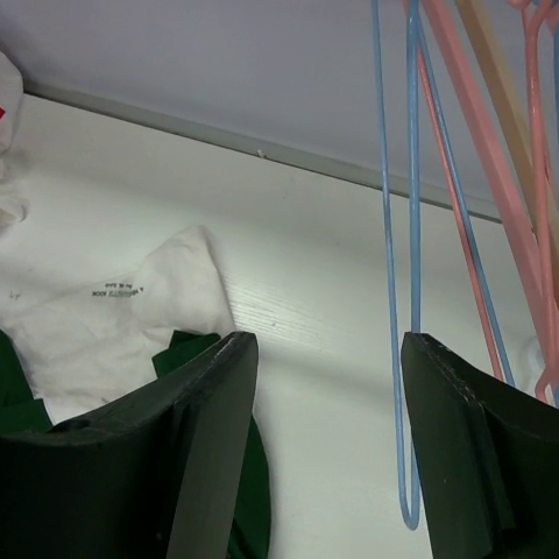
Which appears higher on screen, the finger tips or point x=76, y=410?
The finger tips
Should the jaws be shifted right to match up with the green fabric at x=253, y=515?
No
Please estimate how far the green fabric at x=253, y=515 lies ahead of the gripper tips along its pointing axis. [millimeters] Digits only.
38
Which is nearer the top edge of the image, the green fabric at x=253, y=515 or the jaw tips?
The jaw tips
